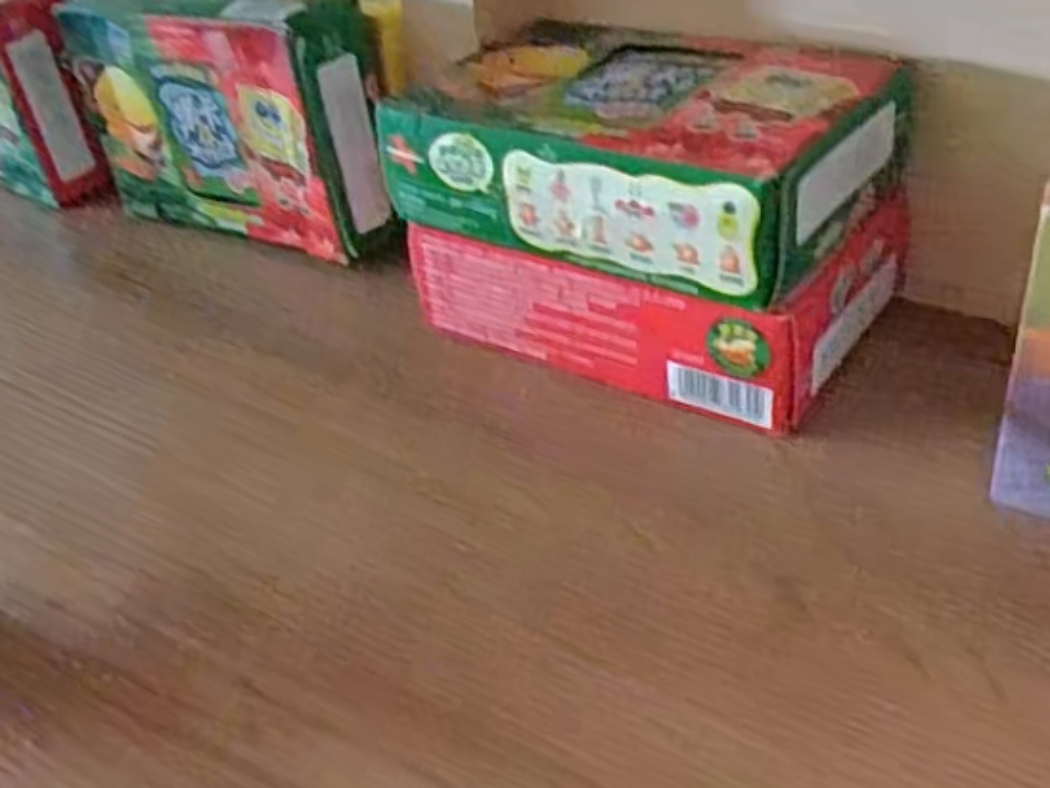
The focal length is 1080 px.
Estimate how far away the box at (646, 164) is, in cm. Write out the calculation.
Endpoints: (376, 124), (903, 181)
Actual size ≈ 16.4 cm
Apparent size = √((903 - 376)² + (181 - 124)²) = 530 px
Depth = focal length · actual size / apparent size = 1080 · 16.4 / 530 = 33.4 cm
